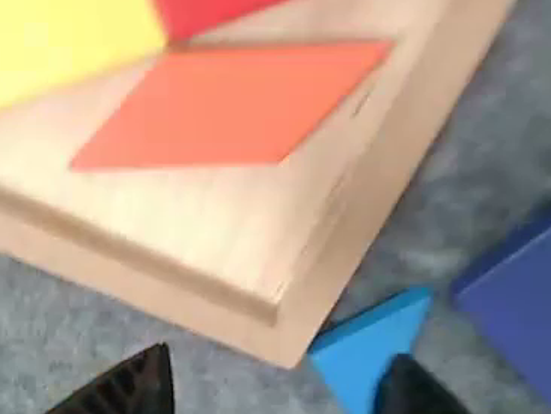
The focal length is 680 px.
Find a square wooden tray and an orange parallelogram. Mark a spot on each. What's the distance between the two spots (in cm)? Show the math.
Square wooden tray: at (232, 286), depth ≈ 17.4 cm
Orange parallelogram: at (225, 103), depth ≈ 15.7 cm
Offset in the image plane ≈ 4.3 cm
Depth offset = 17.4 - 15.7 = 1.7 cm
Total distance = √(offset in the image plane² + depth offset²) = √(4.3² + 1.7²) = 4.6 cm
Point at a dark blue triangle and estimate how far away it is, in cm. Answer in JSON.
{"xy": [548, 280], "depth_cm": 16.8}
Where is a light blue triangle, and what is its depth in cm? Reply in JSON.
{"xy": [368, 356], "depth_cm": 17.6}
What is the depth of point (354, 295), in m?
0.18
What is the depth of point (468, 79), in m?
0.16
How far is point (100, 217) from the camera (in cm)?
17.0
